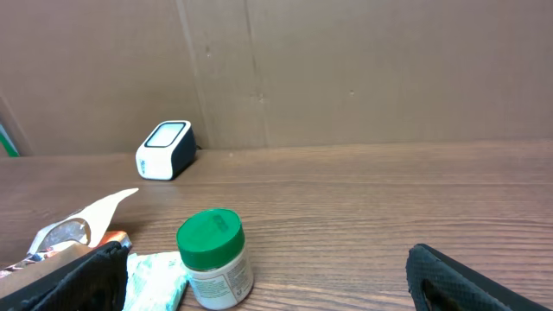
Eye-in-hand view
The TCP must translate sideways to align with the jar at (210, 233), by 64 millimeters to the left.
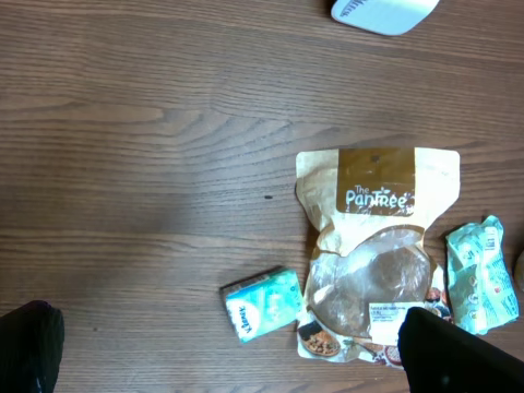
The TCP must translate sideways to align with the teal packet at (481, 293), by 282 millimeters to the right.
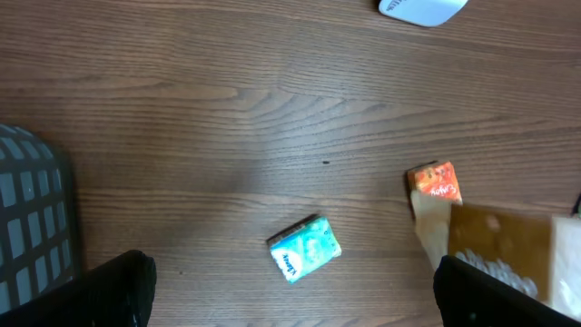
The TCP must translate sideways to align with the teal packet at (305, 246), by 15 millimeters to the right.
